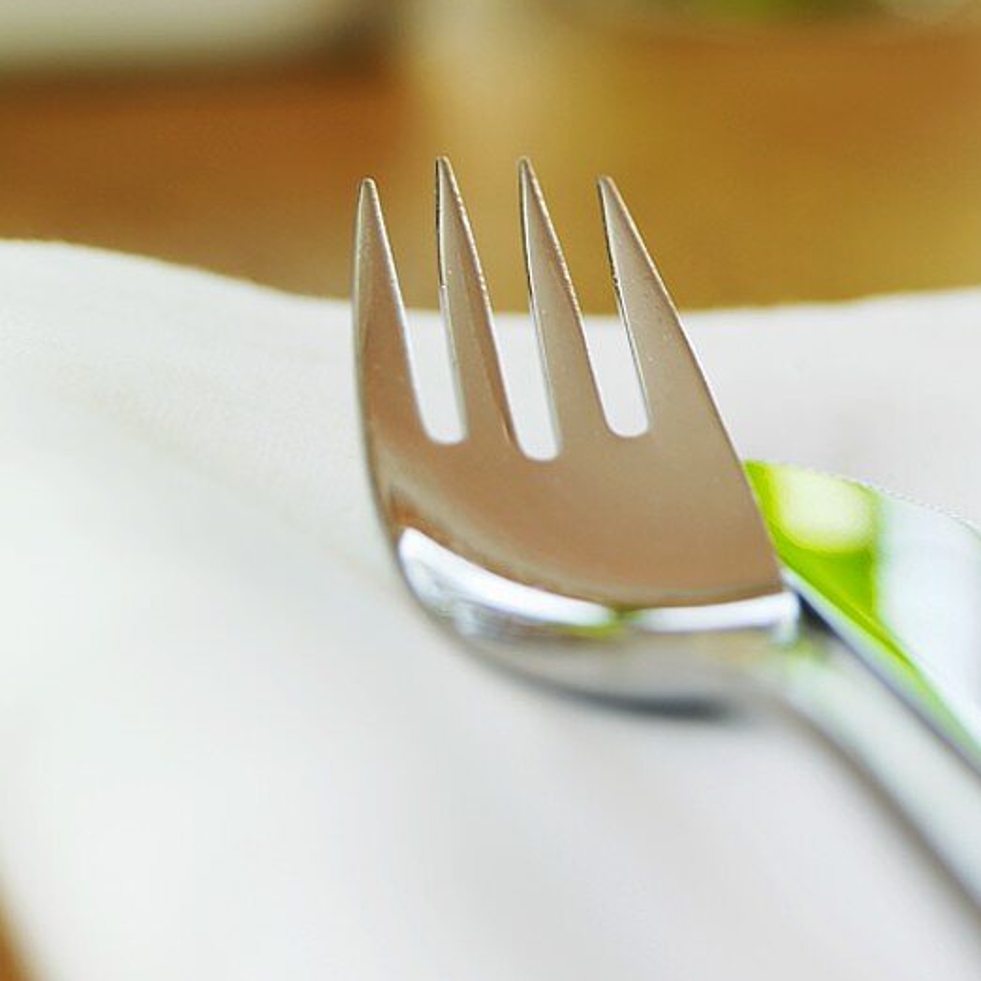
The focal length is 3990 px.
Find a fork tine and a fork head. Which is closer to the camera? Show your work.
Fork tine: pixel (557, 320), depth: about 28.5 cm
Fork head: pixel (581, 508), depth: about 25.9 cm
Comparison: 25.9 < 28.5
Closer: fork head
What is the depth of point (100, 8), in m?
0.474
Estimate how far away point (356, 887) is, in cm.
22.8
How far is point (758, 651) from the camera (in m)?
0.247
